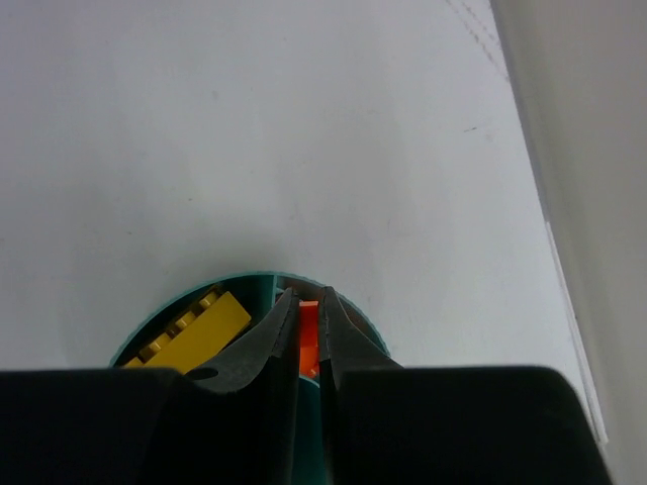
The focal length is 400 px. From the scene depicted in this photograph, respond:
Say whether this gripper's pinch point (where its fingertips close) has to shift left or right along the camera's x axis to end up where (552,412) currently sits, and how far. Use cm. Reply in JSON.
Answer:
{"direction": "right", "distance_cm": 2.4}

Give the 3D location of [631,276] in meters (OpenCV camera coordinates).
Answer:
(0.289, 0.029, 0.373)

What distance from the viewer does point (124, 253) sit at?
0.257 m

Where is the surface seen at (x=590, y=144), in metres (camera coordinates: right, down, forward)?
(0.257, -0.097, 0.383)

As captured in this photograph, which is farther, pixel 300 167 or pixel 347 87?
pixel 347 87

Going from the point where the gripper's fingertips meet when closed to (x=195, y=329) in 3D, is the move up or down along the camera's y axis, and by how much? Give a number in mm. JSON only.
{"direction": "down", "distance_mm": 20}

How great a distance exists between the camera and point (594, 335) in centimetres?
41.4

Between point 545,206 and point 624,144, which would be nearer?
point 624,144

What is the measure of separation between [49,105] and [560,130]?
44.8 cm

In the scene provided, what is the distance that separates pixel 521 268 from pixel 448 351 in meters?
0.115

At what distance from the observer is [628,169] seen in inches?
14.08

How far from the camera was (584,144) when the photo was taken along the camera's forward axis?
388mm

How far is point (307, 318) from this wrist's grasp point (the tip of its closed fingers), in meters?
0.029

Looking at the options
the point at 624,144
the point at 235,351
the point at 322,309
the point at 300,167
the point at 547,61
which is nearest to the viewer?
the point at 235,351

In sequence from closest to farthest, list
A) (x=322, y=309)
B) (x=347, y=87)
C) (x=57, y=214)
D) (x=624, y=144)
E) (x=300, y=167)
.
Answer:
(x=322, y=309) < (x=57, y=214) < (x=300, y=167) < (x=347, y=87) < (x=624, y=144)

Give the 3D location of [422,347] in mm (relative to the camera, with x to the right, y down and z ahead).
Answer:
(80, 84, 330)

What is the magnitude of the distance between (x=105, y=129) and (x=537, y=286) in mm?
390

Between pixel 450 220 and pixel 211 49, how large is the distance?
239mm

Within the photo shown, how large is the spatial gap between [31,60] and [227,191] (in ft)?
0.473

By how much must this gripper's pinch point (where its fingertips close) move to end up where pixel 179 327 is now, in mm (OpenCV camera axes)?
(-62, 19, 35)

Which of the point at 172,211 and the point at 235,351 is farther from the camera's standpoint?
the point at 172,211

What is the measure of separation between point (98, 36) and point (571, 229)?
1.495 feet

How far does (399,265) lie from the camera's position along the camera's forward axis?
1.087 feet

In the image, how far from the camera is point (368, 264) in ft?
1.052

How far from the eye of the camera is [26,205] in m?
0.240

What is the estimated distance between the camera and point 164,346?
0.175 m

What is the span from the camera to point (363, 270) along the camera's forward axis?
0.318 metres
